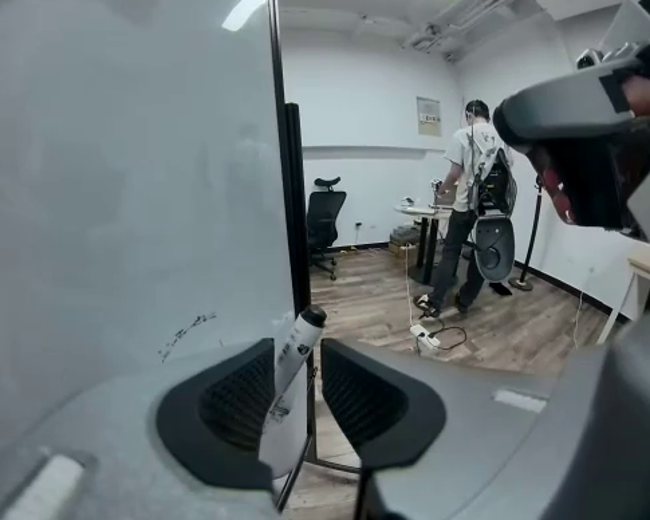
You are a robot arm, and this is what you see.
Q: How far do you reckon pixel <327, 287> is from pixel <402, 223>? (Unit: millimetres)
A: Around 1720 millimetres.
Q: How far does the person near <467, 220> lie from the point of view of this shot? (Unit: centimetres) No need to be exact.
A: Around 147 centimetres.
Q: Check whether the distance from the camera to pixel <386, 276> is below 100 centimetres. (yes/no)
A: No.
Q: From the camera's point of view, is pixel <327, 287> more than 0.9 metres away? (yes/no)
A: Yes.
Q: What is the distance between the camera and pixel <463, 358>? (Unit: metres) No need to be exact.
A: Around 1.31 metres.
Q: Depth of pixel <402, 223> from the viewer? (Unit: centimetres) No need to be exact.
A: Around 303 centimetres.
